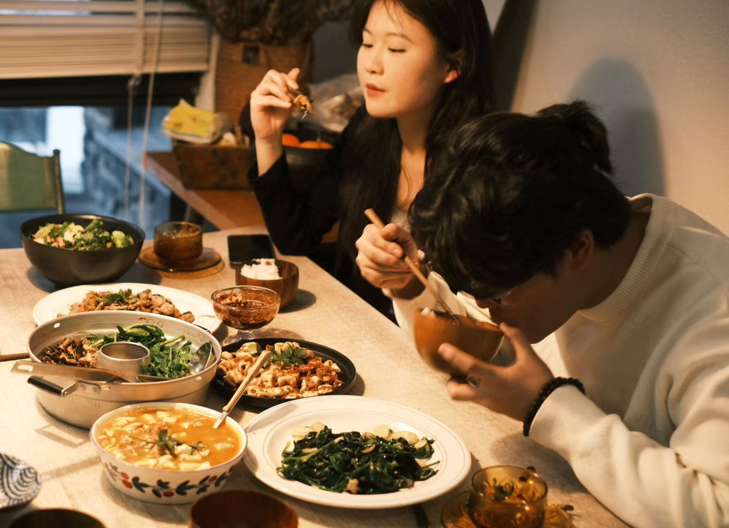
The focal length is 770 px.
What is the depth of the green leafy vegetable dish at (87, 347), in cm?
145.3
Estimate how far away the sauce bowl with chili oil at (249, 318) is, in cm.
169.1
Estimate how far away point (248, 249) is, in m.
2.281
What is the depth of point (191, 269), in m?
2.141
